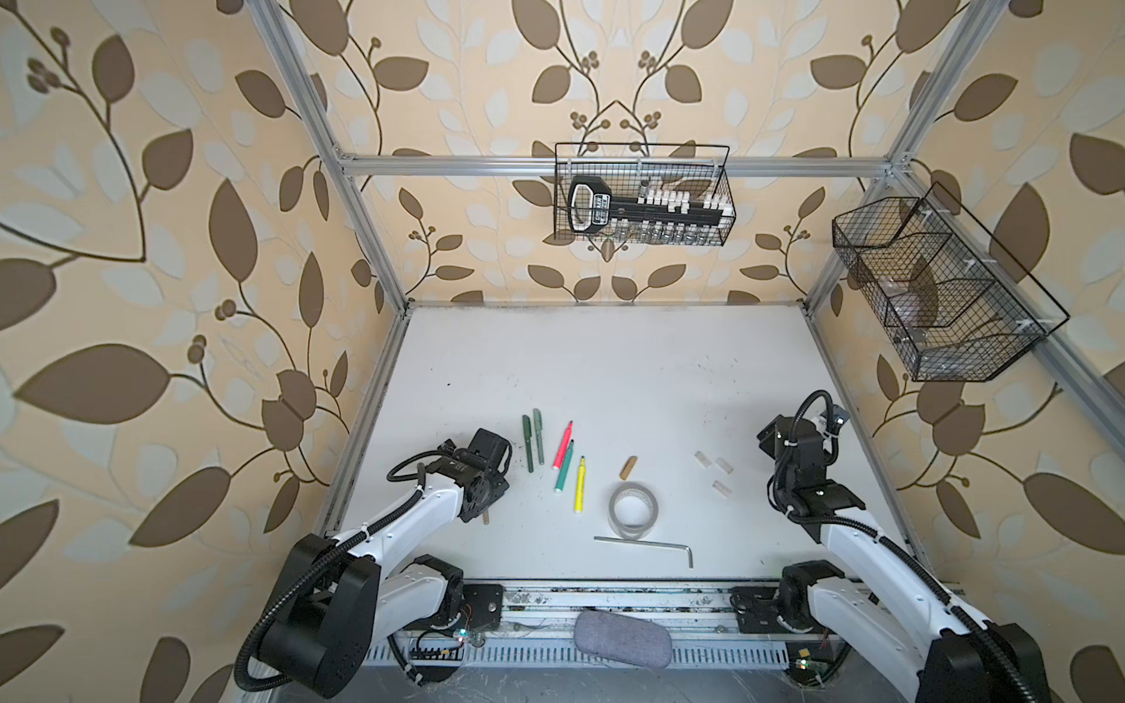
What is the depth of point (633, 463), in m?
0.92
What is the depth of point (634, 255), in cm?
114.2
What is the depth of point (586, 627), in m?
0.71
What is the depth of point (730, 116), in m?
0.87
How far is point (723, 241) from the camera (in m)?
0.90
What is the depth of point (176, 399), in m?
0.58
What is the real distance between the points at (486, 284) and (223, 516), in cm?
75.8
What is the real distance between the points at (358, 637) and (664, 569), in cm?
54.4
